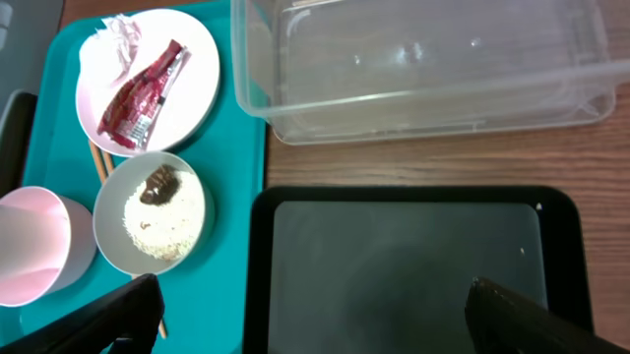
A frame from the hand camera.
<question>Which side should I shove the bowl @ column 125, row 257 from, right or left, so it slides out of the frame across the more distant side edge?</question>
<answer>Left</answer>
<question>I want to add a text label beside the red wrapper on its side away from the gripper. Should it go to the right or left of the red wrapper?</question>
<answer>Left</answer>
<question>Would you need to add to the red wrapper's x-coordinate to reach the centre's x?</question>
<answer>Yes</answer>
